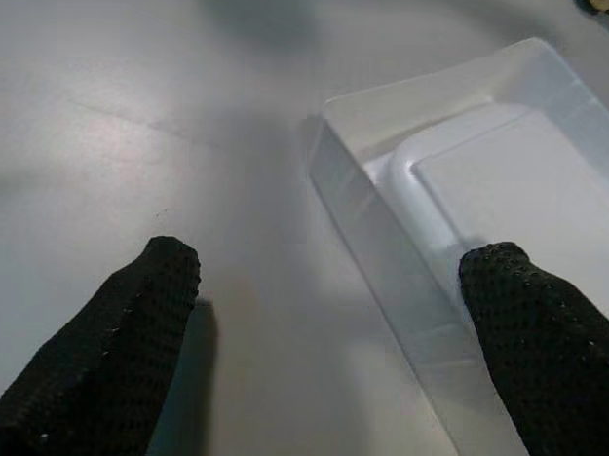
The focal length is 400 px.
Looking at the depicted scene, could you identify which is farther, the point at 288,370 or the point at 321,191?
the point at 321,191

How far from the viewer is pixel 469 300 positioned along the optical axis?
0.092 meters

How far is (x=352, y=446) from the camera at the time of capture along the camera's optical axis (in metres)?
0.105

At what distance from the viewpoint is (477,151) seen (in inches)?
4.97

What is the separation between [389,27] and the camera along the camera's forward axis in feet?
0.581

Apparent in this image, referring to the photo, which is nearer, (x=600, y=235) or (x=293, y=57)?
(x=600, y=235)

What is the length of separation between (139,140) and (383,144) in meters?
0.080

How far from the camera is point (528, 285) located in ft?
0.241

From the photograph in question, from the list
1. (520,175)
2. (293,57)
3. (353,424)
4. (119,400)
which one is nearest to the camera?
(119,400)

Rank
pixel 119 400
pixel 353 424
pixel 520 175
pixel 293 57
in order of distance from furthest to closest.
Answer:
1. pixel 293 57
2. pixel 520 175
3. pixel 353 424
4. pixel 119 400

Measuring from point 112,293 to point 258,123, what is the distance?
8.8 cm

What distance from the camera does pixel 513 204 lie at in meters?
0.124

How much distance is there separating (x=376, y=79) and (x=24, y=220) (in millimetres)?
135

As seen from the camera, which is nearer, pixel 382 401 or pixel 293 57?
pixel 382 401

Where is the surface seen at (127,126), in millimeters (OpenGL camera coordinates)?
(-58, 33, -128)

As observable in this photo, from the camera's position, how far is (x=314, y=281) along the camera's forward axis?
4.77 inches

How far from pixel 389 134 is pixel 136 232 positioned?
88 millimetres

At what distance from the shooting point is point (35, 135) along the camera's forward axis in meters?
0.119

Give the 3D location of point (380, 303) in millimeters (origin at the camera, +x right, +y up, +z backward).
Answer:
(24, -24, -123)

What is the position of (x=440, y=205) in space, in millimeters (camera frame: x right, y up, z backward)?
(40, 7, -115)

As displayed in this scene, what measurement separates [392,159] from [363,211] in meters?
0.018

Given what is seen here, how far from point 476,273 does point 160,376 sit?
0.071 meters

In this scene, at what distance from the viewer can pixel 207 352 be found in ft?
0.345
